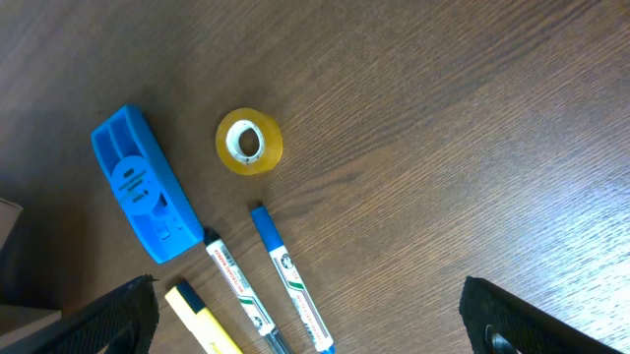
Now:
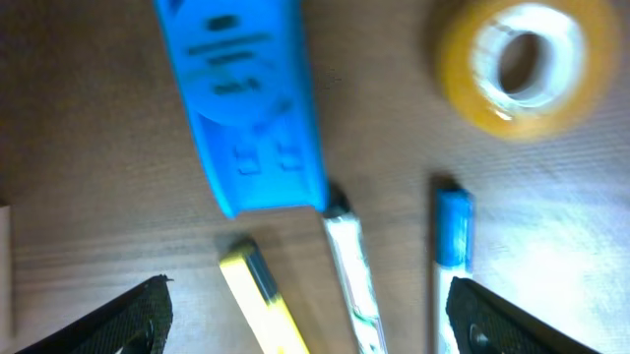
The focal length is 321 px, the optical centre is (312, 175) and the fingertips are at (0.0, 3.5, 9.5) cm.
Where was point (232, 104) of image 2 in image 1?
[142, 204]
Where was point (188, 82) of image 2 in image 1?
[122, 202]
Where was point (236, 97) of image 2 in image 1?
[141, 200]
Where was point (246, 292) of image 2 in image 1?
[182, 309]
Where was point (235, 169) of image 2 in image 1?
[159, 237]
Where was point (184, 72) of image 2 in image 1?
[120, 198]
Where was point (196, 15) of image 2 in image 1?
[119, 173]
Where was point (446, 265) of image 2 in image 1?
[271, 251]
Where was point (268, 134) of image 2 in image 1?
[167, 213]
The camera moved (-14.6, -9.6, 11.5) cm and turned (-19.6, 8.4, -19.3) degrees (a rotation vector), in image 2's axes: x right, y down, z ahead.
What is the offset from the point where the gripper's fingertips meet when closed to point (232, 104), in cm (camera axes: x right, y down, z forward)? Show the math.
Same point in image 1: (142, 204)
Lens distortion: small
Without the rotation = (142, 204) rotated by (19.6, -8.4, 19.3) degrees = (83, 14)
Shift in x = 83 - 232 = -149 px
Pixels from centre = 83 - 312 = -229 px
Depth = (focal length * move right - pixels from centre * move ahead) / shift = (321 * (-14.6) - (-229) * 11.5) / (-149) = (-4686.6 - (-2633.5)) / (-149) = -2053.1 / (-149) = 13.8 cm
Right of the camera = (x - centre x) * depth / focal length = (232 - 312) * 13.8 / 321 = -3.4 cm
Down from the camera = (y - centre y) * depth / focal length = (104 - 175) * 13.8 / 321 = -3.1 cm
From the fingertips = (right, down, depth) - fingertips = (-3.4, -3.1, 13.8) - (0.0, 3.5, 9.5) = (-3.4, -6.6, 4.3) cm
Would closing now pinch that exact spot? no
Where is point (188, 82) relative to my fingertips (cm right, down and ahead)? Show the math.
Same point in image 1: (122, 202)
Lens distortion: small
Without the rotation = (122, 202) rotated by (19.6, -8.4, 19.3) degrees = (58, 2)
Shift in x = 58 - 188 = -130 px
Pixels from centre = 58 - 312 = -254 px
Depth = (focal length * move right - pixels from centre * move ahead) / shift = (321 * (-14.6) - (-254) * 11.5) / (-130) = (-4686.6 - (-2921)) / (-130) = -1765.6 / (-130) = 13.6 cm
Right of the camera = (x - centre x) * depth / focal length = (188 - 312) * 13.6 / 321 = -5.3 cm
Down from the camera = (y - centre y) * depth / focal length = (82 - 175) * 13.6 / 321 = -3.9 cm
From the fingertips = (right, down, depth) - fingertips = (-5.3, -3.9, 13.6) - (0.0, 3.5, 9.5) = (-5.3, -7.4, 4.1) cm
Would closing now pinch that exact spot? no
